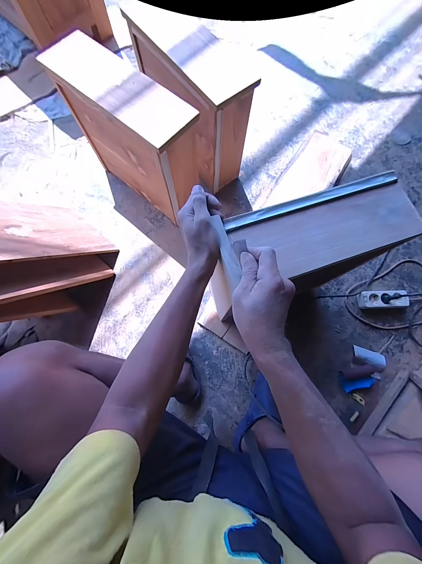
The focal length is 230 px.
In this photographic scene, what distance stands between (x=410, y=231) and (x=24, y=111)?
154.0 centimetres

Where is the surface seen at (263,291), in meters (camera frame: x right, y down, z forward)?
(0.063, 0.011, 0.278)

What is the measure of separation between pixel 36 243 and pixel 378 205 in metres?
0.774

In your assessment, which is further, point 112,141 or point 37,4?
point 37,4

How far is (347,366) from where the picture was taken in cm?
72.5

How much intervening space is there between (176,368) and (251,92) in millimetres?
680

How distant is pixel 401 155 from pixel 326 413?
113.2 centimetres

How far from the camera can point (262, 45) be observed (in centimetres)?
115.3

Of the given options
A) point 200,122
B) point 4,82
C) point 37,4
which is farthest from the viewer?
point 4,82

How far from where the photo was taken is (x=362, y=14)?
1130 mm

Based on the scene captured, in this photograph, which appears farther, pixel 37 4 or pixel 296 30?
pixel 296 30

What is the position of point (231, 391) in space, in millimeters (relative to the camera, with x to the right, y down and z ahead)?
(64, 340, 712)

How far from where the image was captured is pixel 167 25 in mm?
1227

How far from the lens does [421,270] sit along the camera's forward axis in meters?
0.821

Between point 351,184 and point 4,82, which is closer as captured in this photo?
point 351,184

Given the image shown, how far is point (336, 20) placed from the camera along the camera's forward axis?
45.04 inches

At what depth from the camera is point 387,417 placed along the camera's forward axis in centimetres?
67.0

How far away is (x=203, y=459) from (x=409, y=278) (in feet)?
2.903

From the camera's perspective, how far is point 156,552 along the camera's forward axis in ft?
0.682

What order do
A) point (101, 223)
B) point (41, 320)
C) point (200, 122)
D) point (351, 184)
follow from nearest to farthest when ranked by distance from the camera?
1. point (351, 184)
2. point (200, 122)
3. point (41, 320)
4. point (101, 223)

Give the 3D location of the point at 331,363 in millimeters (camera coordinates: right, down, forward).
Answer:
(386, 259, 733)

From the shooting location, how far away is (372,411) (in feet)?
2.279

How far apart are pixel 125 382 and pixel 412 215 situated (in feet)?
1.795
